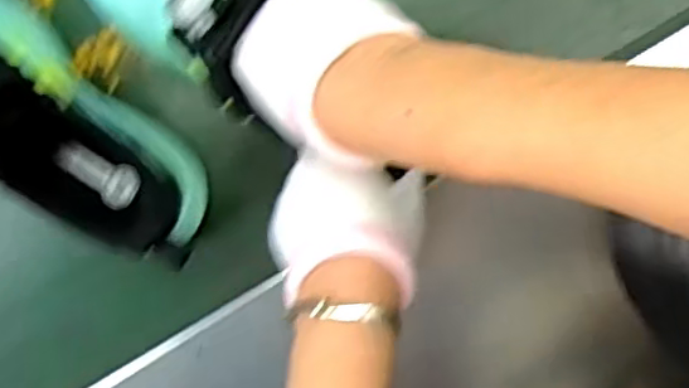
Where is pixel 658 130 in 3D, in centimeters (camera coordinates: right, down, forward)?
(10.0, -2.0, 24.9)

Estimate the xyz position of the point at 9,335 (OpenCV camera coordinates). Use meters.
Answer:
(-0.229, 0.098, 0.544)

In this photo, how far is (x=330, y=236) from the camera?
380mm

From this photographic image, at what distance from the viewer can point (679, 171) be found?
24.5cm

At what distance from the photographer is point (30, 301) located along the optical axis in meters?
0.541

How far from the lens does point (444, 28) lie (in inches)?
19.24

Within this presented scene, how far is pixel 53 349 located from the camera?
0.556 m

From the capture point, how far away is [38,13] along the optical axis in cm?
50.1

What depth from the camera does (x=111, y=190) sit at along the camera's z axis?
485mm

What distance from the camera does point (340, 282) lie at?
0.374 m

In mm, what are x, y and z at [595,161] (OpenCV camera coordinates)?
(84, -11, 262)

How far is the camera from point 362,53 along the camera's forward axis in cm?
33.4

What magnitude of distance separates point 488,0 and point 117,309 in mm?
328
